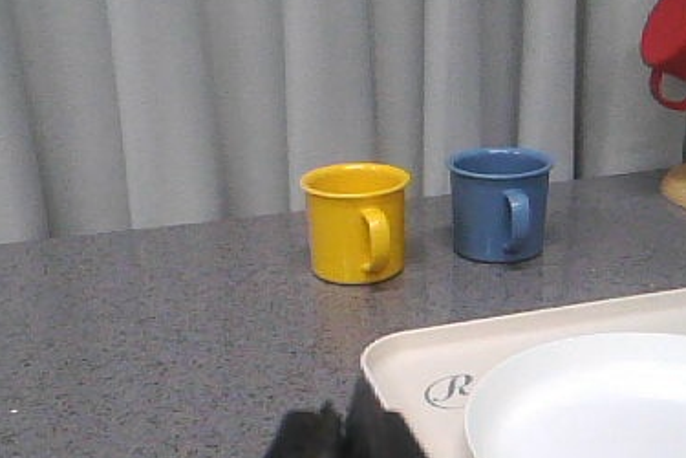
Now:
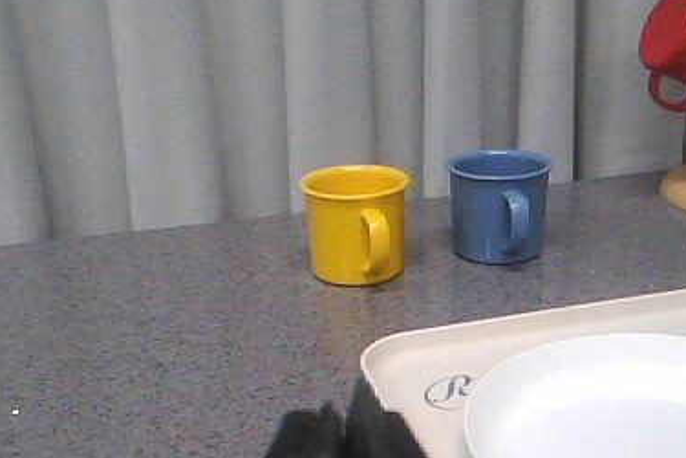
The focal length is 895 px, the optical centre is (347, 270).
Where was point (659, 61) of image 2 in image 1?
[660, 59]
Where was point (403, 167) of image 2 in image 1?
[403, 166]
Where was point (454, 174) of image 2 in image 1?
[454, 173]
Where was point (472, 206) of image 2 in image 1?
[473, 204]
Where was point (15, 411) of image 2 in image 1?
[14, 410]
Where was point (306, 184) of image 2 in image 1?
[306, 182]
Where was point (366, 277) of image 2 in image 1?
[366, 276]
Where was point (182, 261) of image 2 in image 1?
[181, 259]
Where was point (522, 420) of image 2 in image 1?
[523, 419]
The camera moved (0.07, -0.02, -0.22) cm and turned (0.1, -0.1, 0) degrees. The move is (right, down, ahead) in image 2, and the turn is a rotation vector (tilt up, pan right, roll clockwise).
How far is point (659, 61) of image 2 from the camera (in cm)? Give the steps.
Same point in image 1: (660, 59)
Lens distortion: small
Without the rotation = (660, 59) rotated by (-0.1, 0.1, 0) degrees = (662, 61)
Disparity in x = 662 - 659 = 3 px, too small to triangulate
Estimated depth ≈ 70.7 cm
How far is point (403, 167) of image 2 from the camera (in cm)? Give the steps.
Same point in image 1: (403, 166)
Lens distortion: small
Without the rotation = (403, 166) rotated by (-0.1, 0.1, 0) degrees = (405, 168)
Disparity in x = 405 - 403 = 2 px, too small to triangulate
Estimated depth ≈ 83.2 cm
